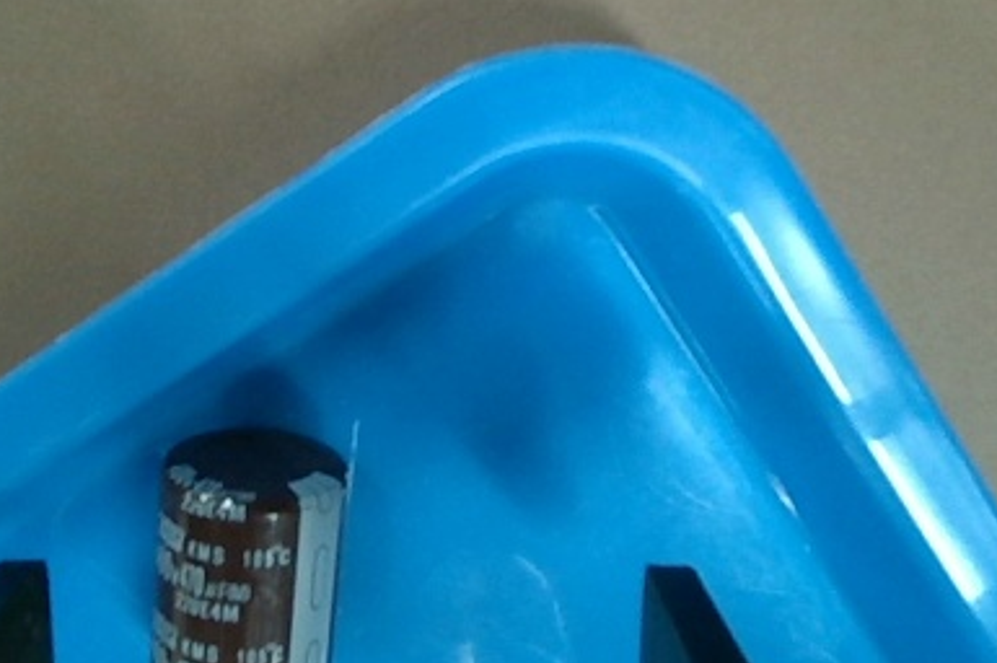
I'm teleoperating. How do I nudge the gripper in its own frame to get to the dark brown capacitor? 1.3 cm left, 1.1 cm up and 1.5 cm back
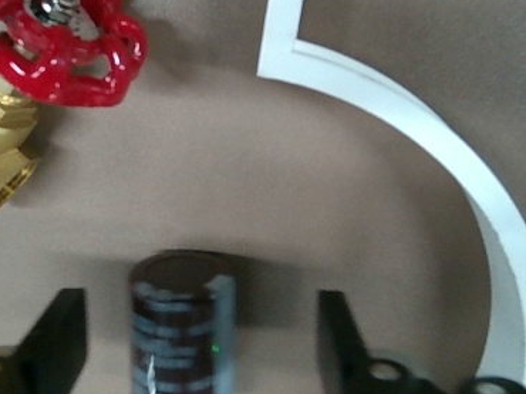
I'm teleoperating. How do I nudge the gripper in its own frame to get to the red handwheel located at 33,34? 3.1 cm left, 8.5 cm up and 4.4 cm back
